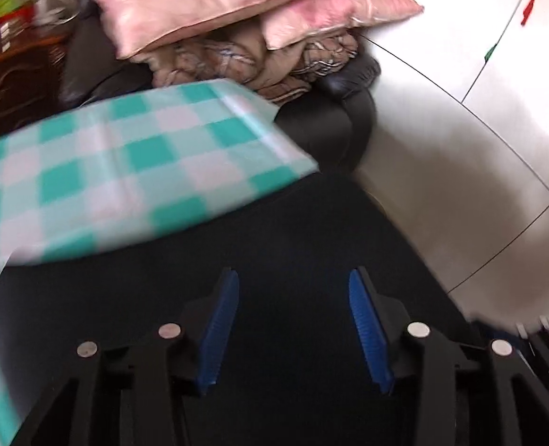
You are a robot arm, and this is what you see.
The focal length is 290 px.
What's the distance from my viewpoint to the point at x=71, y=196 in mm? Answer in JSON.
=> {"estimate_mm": 248}
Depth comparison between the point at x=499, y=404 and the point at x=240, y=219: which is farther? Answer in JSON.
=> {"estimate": "point at x=240, y=219"}
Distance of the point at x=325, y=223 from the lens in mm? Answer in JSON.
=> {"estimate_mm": 197}
